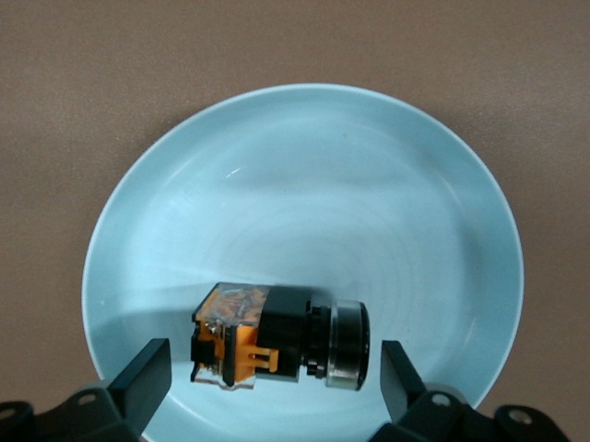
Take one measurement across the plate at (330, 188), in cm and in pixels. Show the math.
True size ≈ 18.2 cm
Edges: (86, 263), (522, 263)
Size in the image = 522 − 86 = 436 px
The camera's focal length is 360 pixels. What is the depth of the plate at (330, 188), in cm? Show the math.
Distance = focal length × true size ÷ size in the image = 360 × 18.2 ÷ 436 = 15.0 cm
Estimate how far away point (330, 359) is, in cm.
13.4
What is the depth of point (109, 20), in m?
0.139
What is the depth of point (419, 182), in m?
0.155
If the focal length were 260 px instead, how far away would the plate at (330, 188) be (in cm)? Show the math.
Distance = focal length × true size ÷ size in the image = 260 × 18.2 ÷ 436 = 10.9 cm
